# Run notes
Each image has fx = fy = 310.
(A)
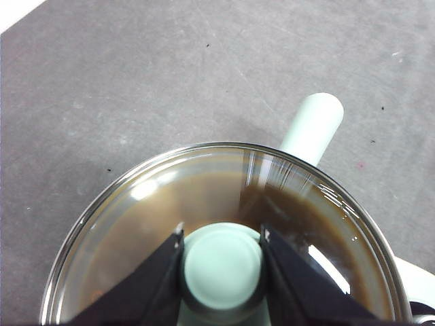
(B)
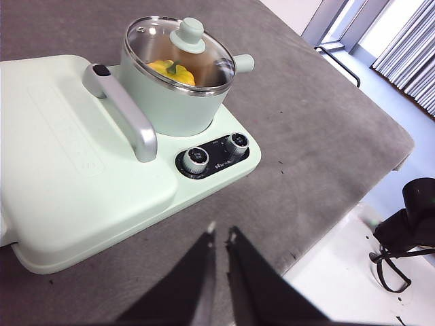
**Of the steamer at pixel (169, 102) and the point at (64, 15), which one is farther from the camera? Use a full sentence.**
From the camera's viewpoint, the farther of the point at (64, 15) and the steamer at pixel (169, 102) is the point at (64, 15).

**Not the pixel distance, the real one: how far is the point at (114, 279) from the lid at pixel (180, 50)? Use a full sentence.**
The real-world distance between the point at (114, 279) and the lid at pixel (180, 50) is approximately 11.5 inches.

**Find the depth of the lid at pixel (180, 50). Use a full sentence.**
The camera depth at the lid at pixel (180, 50) is 16.0 inches.

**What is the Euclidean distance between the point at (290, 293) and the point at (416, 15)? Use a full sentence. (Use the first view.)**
The Euclidean distance from the point at (290, 293) to the point at (416, 15) measures 21.0 inches.

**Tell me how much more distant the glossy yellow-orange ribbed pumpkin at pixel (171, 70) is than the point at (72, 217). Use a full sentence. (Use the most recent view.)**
The depth of the glossy yellow-orange ribbed pumpkin at pixel (171, 70) exceeds that of the point at (72, 217) by 4.8 inches.

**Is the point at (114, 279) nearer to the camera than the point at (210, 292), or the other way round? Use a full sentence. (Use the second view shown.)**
Of the point at (210, 292) and the point at (114, 279), the lower depth value goes to the point at (210, 292).

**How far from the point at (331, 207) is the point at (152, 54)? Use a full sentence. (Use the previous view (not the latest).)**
A straight line from the point at (152, 54) to the point at (331, 207) would be 14.0 inches long.

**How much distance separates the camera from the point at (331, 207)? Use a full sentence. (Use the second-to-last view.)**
Relative to the camera, the point at (331, 207) sits at a depth of 6.2 inches.

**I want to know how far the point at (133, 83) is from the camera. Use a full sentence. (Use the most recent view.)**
The distance between the lens and the point at (133, 83) is 15.4 inches.

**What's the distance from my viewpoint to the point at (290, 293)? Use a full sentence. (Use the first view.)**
The point at (290, 293) is at a depth of 3.2 inches.

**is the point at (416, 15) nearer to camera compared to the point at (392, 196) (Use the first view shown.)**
No

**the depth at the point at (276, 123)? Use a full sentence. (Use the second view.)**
Relative to the camera, the point at (276, 123) sits at a depth of 26.1 inches.

